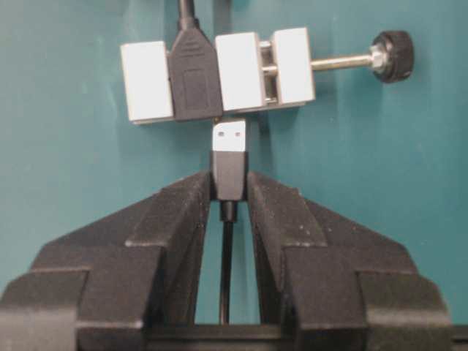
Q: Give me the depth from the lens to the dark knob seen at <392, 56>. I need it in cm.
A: About 17 centimeters from the camera.
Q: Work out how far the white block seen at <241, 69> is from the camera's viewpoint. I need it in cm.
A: Estimated at 17 centimeters.
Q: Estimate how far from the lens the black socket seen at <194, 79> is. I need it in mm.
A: The camera is 164 millimeters from the black socket seen at <194, 79>.
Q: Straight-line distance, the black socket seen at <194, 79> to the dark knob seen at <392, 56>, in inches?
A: Around 3 inches.
